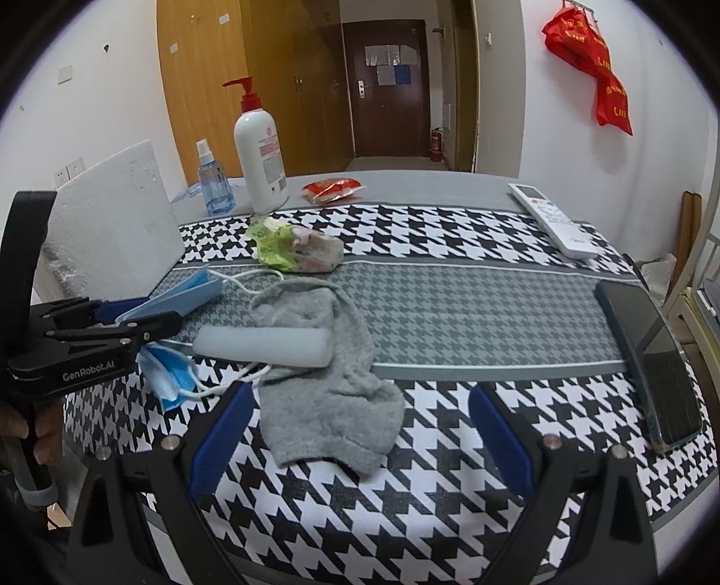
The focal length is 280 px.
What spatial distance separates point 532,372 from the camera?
0.144 m

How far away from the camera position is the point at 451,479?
10.8cm

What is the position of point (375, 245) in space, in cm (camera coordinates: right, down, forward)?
(1.5, -5.8, 25.9)

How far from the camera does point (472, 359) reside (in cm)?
15.8

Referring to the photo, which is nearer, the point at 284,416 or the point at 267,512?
the point at 267,512

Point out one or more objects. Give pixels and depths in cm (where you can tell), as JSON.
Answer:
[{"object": "remote", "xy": [554, 221], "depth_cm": 24.6}, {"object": "pale foam roll", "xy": [266, 344], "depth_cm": 15.5}, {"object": "masks", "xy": [180, 293], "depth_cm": 18.5}, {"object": "grey sock", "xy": [333, 396], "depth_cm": 13.4}, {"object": "phone", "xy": [648, 360]}]

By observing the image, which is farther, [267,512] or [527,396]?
[527,396]

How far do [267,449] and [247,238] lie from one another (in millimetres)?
250

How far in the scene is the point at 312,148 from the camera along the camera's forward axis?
189.3cm

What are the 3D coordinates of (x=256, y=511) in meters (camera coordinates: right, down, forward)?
(-0.051, 0.101, 0.101)

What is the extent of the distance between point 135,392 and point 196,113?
161.1cm

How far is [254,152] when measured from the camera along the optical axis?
0.948 feet

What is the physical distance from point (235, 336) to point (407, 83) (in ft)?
12.419

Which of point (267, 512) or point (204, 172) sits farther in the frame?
point (204, 172)

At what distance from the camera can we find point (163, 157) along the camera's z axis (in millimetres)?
1100

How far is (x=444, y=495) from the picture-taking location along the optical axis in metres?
0.103

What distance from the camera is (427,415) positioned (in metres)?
0.135

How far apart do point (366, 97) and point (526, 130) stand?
282.1 cm
